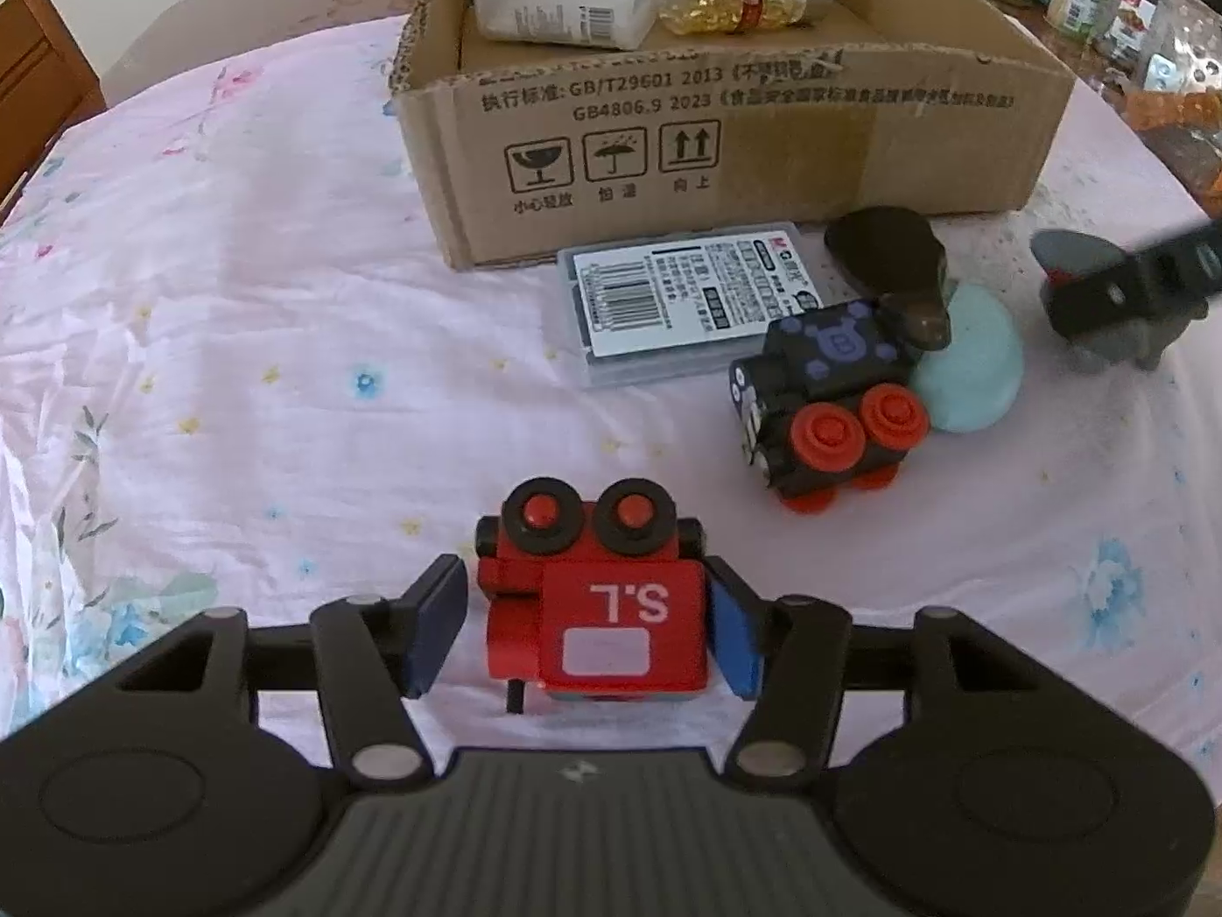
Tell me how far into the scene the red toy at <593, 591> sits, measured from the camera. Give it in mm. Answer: 131 millimetres.
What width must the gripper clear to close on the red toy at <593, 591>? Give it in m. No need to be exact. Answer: 0.05 metres.
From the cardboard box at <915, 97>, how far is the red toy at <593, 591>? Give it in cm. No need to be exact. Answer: 19 centimetres.
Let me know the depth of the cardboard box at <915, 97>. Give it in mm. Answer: 180 millimetres.
